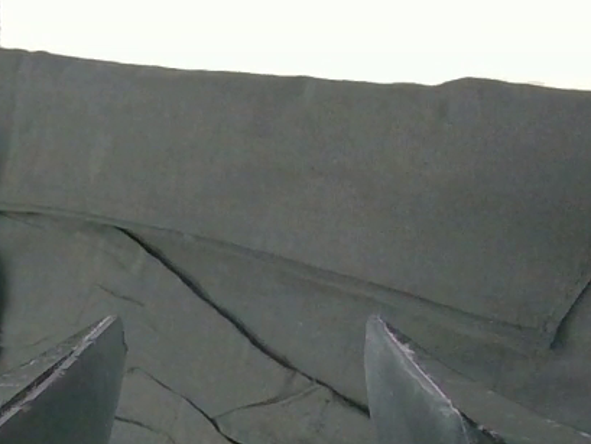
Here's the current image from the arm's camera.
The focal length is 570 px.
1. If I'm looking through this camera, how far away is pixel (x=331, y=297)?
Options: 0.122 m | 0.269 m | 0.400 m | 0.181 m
0.269 m
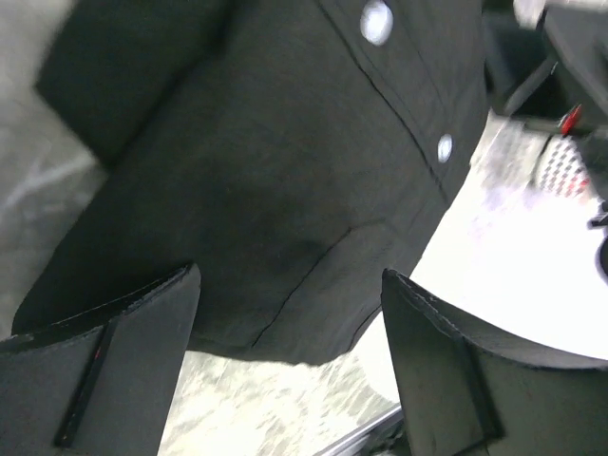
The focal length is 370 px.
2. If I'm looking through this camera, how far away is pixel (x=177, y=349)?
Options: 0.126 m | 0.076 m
0.126 m
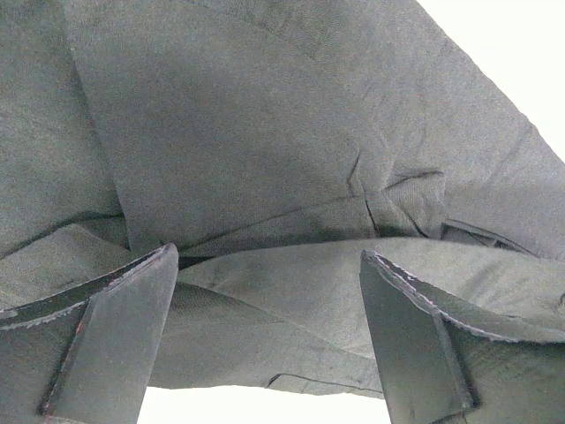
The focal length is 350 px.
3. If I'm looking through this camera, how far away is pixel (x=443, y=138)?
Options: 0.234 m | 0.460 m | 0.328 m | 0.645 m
0.234 m
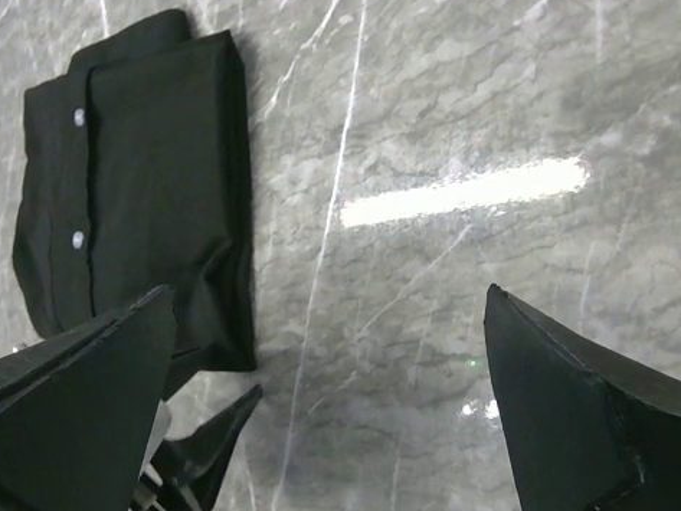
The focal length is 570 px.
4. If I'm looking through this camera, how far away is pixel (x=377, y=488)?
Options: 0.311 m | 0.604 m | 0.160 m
0.311 m
